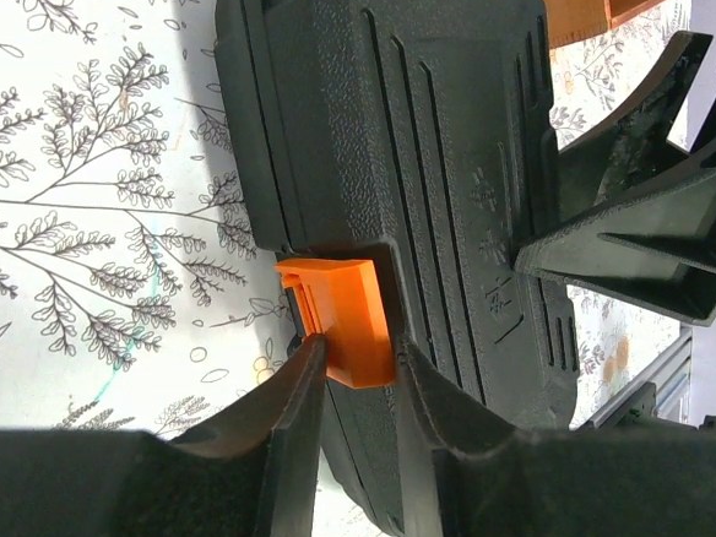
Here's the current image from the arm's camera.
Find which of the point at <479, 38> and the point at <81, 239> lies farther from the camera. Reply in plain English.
Of the point at <479, 38> and the point at <81, 239>, the one farther from the camera is the point at <479, 38>.
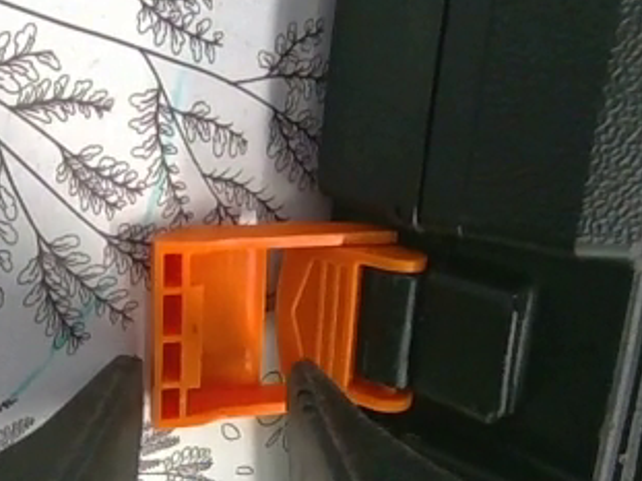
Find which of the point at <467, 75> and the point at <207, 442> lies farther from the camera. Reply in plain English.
Of the point at <467, 75> and the point at <207, 442>, the one farther from the camera is the point at <207, 442>.
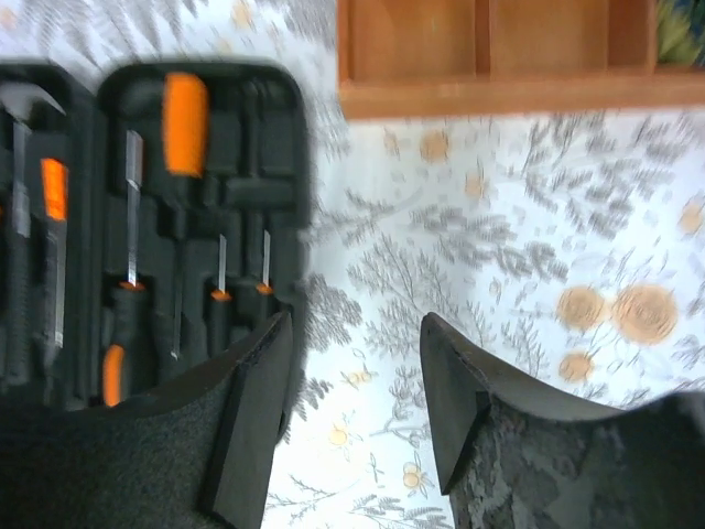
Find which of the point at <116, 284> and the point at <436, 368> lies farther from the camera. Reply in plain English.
Of the point at <116, 284> and the point at <436, 368>, the one farther from the camera is the point at <116, 284>.
